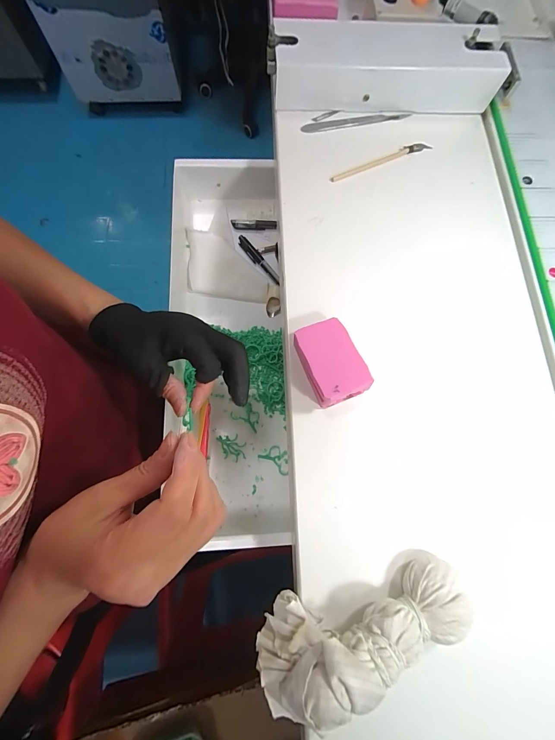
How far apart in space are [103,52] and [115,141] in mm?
296

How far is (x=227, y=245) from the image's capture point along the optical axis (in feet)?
1.364

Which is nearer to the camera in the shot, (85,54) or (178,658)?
(178,658)

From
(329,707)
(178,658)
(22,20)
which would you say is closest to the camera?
(329,707)

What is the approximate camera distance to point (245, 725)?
42.9 cm

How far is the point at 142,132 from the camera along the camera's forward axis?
1.303 metres

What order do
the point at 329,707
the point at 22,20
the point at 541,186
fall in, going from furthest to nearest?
the point at 22,20 > the point at 541,186 > the point at 329,707

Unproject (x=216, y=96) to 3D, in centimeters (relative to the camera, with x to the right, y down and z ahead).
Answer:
(-26.8, -120.9, 132.1)

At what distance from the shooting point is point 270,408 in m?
0.385

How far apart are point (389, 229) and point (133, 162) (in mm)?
1446

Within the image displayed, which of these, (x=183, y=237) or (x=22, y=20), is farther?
(x=22, y=20)

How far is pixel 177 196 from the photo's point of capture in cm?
41.1

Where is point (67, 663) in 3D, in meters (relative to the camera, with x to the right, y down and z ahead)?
(-0.315, 0.440, 0.448)

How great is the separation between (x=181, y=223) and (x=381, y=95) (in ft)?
0.939

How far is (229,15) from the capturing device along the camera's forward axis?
41.10 inches

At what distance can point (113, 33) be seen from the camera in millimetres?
1027

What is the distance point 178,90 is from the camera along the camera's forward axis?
1196mm

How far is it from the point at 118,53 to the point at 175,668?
175.5cm

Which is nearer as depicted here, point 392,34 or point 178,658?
point 392,34

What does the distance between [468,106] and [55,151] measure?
65.48 inches

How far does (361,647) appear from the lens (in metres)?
0.193

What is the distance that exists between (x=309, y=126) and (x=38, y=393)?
387 mm

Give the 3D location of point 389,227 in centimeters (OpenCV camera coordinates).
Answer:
(15.1, -19.2, 40.3)
